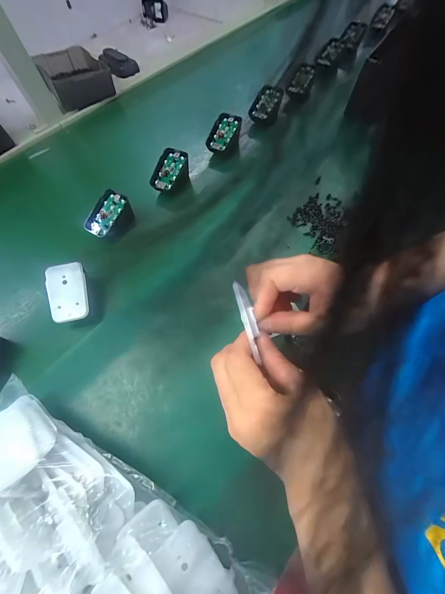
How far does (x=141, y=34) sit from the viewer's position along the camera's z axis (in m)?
0.644

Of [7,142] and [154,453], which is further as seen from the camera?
[7,142]

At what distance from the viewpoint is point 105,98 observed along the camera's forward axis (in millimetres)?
529

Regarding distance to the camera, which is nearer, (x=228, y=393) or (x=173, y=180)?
(x=228, y=393)

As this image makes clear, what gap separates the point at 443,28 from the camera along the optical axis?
38.4 centimetres

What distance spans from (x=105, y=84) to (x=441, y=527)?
0.752m

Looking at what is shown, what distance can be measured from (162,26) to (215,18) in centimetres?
14.8

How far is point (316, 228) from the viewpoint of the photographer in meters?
0.367

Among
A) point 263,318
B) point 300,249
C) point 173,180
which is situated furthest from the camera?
point 173,180

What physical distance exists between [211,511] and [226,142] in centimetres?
50.4

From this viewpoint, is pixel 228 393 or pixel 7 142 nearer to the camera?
pixel 228 393

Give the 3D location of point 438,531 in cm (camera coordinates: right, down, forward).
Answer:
(10.7, 11.7, 12.5)

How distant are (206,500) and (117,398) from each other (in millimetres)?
135

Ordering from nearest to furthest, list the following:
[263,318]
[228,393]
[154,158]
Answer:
[228,393] < [263,318] < [154,158]

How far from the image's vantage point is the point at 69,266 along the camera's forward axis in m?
0.305

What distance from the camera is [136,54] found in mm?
656

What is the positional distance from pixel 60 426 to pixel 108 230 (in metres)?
0.249

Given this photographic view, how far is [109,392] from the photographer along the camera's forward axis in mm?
280

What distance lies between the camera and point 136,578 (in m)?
0.184

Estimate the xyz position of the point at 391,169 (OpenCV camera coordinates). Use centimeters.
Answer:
(34.2, -25.7, 51.0)

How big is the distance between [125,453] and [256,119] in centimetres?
55.3

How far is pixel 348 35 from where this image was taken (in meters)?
0.574

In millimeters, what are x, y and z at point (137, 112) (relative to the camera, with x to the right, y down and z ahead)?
(-194, -421, 575)
